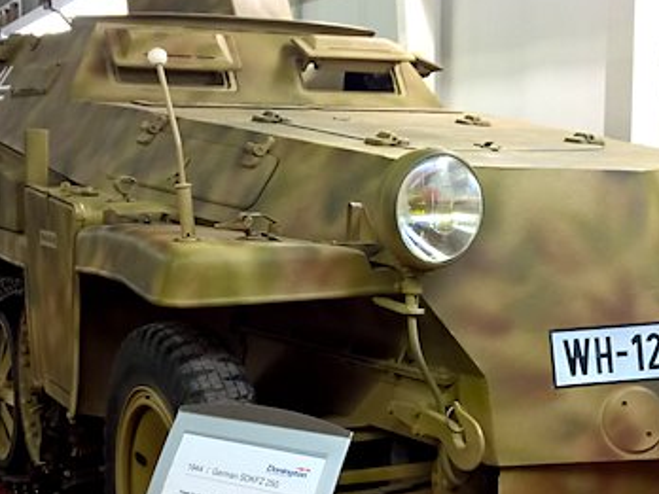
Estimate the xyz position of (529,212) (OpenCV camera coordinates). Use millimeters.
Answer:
(504, -86, 3186)

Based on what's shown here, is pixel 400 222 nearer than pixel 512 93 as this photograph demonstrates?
Yes

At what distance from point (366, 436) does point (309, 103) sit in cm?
183

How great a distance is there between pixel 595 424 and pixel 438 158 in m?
0.77

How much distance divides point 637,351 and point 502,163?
592 mm

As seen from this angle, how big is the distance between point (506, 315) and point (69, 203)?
1454mm

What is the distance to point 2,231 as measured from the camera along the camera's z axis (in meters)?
4.79

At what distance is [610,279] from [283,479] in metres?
1.37

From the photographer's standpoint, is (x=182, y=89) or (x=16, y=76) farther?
(x=16, y=76)

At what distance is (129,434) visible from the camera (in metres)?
3.53

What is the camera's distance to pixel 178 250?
299 centimetres

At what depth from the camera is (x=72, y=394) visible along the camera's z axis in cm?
387

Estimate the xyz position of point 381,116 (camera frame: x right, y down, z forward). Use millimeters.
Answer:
(189, -474, 4601)

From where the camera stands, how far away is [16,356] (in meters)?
4.80

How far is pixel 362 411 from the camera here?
11.5ft

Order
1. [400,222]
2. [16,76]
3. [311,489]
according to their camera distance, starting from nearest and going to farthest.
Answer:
[311,489]
[400,222]
[16,76]

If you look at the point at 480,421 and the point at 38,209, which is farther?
the point at 38,209

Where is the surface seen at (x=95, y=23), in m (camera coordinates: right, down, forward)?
(-0.91, -0.87, 4.95)

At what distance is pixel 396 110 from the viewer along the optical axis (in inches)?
194

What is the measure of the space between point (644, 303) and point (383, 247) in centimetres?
70

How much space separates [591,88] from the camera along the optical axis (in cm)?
793

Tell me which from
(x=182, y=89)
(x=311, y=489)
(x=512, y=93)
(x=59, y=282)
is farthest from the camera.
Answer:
(x=512, y=93)

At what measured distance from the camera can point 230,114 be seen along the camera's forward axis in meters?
4.44
